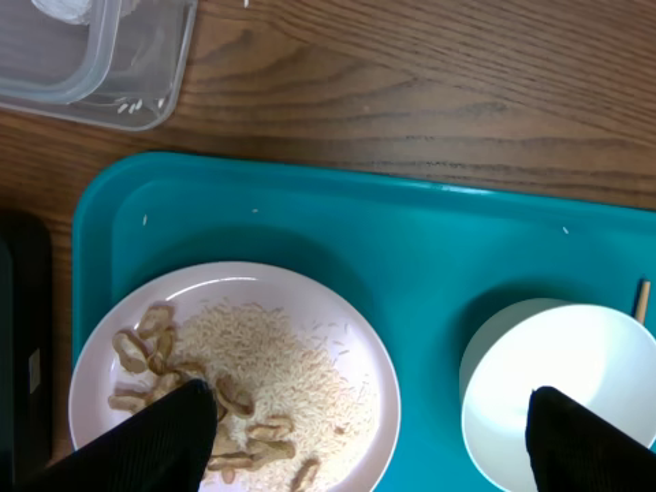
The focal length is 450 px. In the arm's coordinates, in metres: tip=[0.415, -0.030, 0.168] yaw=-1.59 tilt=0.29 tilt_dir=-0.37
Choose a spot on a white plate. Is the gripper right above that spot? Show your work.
White plate: at (194, 287)
Spot straight below the gripper: (342, 250)
Gap right in the picture ~ -0.085 m
Gap up in the picture ~ -0.019 m
Picture right, in the arm's axes = (cos(yaw), sin(yaw)) = (cos(-1.59), sin(-1.59)) = (-0.019, -1.000)
Picture up, in the arm's axes = (-sin(yaw), cos(yaw)) = (1.000, -0.019)
Move = gap right * picture right + gap up * picture up = -0.085 * (-0.019, -1.000) + (-0.019) * (1.000, -0.019) = (-0.017, 0.085) m
New position = tip + move = (0.415, -0.030) + (-0.017, 0.085) = (0.398, 0.055) m
Distance to move = sqrt((-0.017)**2 + 0.085**2) = 0.087 m
Lined up (within 0.02 m)? 0.087 >= 0.02, so no
